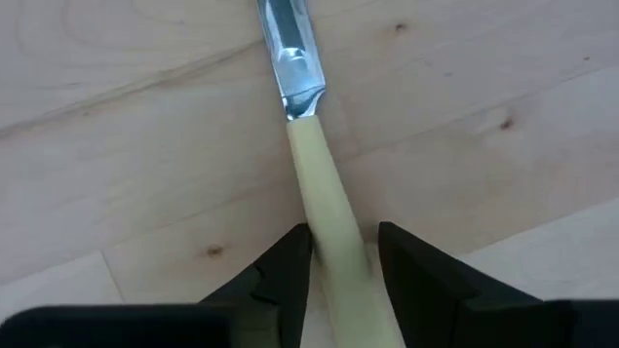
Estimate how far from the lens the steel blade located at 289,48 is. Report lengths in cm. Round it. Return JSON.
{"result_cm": 9}

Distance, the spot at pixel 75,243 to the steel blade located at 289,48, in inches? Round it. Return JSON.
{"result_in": 3}

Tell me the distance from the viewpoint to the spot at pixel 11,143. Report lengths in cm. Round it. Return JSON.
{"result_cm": 9}

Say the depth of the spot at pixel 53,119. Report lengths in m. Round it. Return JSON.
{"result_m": 0.09}

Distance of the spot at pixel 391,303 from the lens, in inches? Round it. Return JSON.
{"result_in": 4}

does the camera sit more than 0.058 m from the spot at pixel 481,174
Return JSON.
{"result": true}

